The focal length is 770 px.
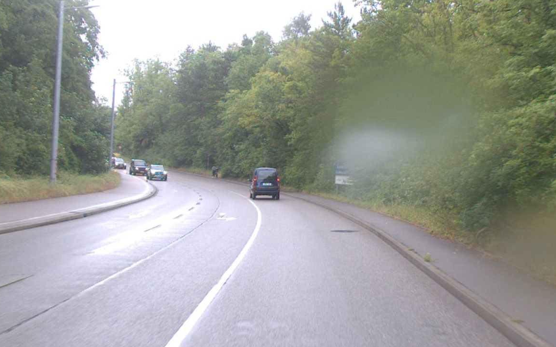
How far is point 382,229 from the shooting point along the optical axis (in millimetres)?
20183

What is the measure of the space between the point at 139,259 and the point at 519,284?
7065 mm

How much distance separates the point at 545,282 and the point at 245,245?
805 cm

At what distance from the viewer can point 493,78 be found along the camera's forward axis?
1942 centimetres

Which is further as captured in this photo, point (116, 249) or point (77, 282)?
point (116, 249)

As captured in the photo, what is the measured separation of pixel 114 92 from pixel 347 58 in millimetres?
32218

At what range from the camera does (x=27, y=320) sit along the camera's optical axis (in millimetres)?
8312

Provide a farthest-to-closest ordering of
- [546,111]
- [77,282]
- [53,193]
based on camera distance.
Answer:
[53,193] → [546,111] → [77,282]

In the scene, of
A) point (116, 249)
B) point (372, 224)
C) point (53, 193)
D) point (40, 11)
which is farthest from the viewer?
point (40, 11)

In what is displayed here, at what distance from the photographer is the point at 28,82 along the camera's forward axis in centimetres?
4921

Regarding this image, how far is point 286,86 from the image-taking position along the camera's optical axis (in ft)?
184

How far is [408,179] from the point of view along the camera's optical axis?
1254 inches

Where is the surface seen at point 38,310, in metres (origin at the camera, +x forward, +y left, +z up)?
(8.79, 2.66, -1.45)

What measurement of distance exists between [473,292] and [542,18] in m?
10.3

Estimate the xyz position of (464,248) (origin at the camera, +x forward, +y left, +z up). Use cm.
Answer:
(1525, -372, -142)

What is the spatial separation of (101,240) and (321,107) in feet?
123

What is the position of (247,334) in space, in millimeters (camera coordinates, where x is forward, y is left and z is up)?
(7514, 295, -1485)

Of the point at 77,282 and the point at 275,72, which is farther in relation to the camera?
the point at 275,72

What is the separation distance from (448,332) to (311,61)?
5053 cm

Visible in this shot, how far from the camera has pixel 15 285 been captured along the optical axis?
1057 centimetres

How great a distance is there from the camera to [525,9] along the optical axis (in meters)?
18.9

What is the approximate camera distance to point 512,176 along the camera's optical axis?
14350mm

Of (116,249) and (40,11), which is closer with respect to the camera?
(116,249)
